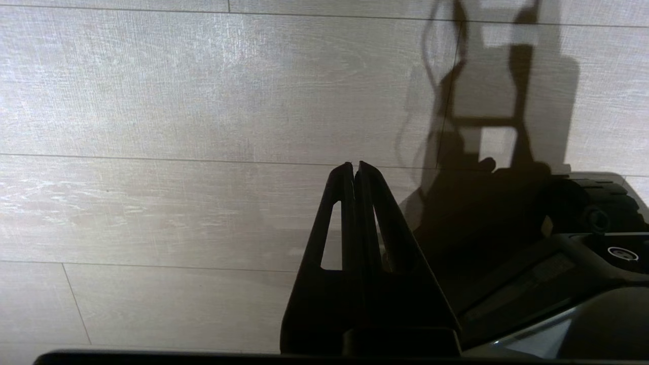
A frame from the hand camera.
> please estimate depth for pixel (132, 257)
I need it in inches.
Close to 22.4 in.
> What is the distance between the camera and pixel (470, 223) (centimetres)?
I'd estimate 52.4 cm.
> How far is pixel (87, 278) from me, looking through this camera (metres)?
It's about 0.591 m away.
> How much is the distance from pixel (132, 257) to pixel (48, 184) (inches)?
~6.7 in
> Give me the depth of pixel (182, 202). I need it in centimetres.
The camera is 51.9 cm from pixel (182, 202).
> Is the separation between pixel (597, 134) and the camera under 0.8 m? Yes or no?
yes
